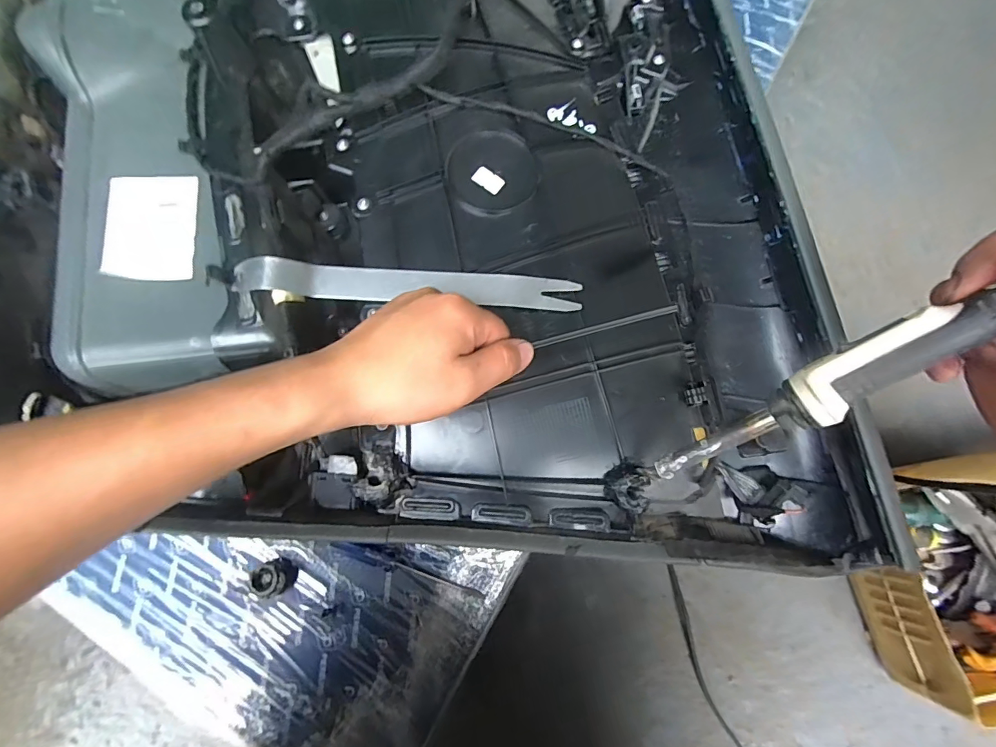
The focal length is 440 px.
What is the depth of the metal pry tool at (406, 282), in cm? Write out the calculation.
Edges: (235, 277), (580, 291)
True size parallel to the image plane ~ 23.7 cm
Apparent size = sqrt((580 - 235)**2 + (291 - 277)**2) = 345 px
Distance = focal length * true size / apparent size = 440 * 23.7 / 345 = 30.2 cm
